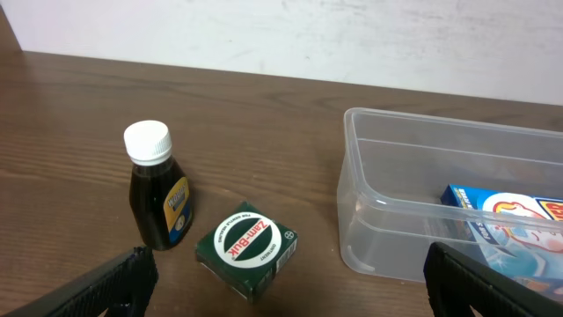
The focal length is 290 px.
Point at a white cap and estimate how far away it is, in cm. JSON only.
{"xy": [145, 136], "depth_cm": 20.0}
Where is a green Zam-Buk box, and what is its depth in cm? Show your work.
Pixel: (244, 250)
Edges: (221, 278), (269, 219)
Size in the image = √((269 - 221)² + (278 - 219)²) = 76 px
Real size ≈ 6.3 cm
Depth = focal length × real size / size in the image = 290 × 6.3 / 76 = 24.0 cm
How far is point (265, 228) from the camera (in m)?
0.250
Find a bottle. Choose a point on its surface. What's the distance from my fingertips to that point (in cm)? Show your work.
Where the fingertips would meet: at (280, 260), depth ≈ 9.5 cm
Bottle: at (161, 201), depth ≈ 22.0 cm
Forward = object depth - fingertip depth = 22.0 - 9.5 = 12.5 cm
Right of the fingertips ≈ -9.3 cm
Down from the fingertips ≈ -0.1 cm
Straight-line distance = √(forward² + right² + down²) = √(12.5² + (-9.3)² + (-0.1)²) = 15.6 cm
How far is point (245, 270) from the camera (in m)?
0.218
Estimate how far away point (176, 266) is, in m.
0.242
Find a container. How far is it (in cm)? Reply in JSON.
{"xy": [415, 153], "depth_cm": 31.2}
